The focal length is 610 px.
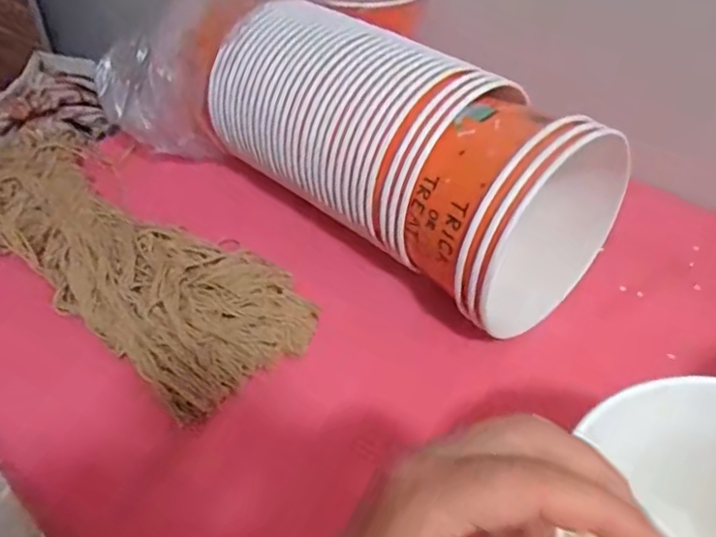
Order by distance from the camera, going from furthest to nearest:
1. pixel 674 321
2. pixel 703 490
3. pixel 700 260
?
1. pixel 700 260
2. pixel 674 321
3. pixel 703 490

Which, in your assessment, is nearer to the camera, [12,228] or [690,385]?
[690,385]

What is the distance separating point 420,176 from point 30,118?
0.95 meters

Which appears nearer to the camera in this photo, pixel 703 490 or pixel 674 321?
pixel 703 490

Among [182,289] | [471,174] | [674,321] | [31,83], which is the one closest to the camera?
[471,174]

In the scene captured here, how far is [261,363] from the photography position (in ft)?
1.41

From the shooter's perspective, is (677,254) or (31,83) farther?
(31,83)

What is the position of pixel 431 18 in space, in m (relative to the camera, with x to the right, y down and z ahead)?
(0.082, -0.279, 0.678)

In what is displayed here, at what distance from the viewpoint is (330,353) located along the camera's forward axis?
458mm

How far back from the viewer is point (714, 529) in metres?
0.27

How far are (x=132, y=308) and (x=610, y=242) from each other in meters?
0.42

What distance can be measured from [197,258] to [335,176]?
0.524ft

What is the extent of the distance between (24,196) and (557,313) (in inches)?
17.94

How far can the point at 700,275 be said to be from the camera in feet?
1.73

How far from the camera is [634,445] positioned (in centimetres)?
27.4

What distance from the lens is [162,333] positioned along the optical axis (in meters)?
0.41

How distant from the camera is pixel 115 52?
1.910 ft

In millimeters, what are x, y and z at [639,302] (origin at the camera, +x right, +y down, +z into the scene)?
(237, 29, 509)

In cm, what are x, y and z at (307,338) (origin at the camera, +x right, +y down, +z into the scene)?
(-3.8, 5.2, 45.4)

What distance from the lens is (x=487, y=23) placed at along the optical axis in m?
0.68

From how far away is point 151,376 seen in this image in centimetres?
41.7

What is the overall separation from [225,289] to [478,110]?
0.23 meters

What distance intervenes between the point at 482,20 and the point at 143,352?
51.0 cm
